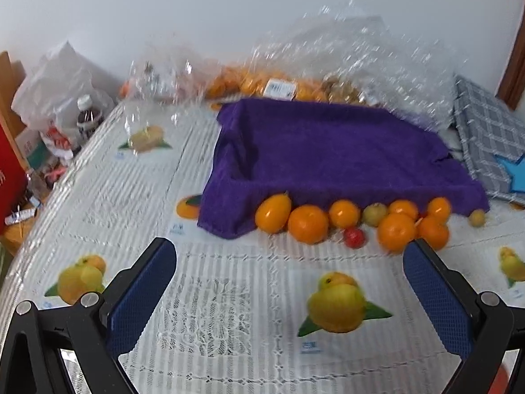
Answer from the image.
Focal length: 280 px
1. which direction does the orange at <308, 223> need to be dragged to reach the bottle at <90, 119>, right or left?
Left
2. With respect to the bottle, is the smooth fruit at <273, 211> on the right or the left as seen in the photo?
Right
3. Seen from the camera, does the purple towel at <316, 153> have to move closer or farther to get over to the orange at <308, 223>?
Closer
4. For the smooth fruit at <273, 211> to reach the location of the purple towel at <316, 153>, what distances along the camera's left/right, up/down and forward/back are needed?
Right 5.3 centimetres, then up 6.2 centimetres, then forward 12.6 centimetres
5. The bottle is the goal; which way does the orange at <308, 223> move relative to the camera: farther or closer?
Farther
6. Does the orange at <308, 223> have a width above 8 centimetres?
No
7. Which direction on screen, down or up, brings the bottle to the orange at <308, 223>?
Down
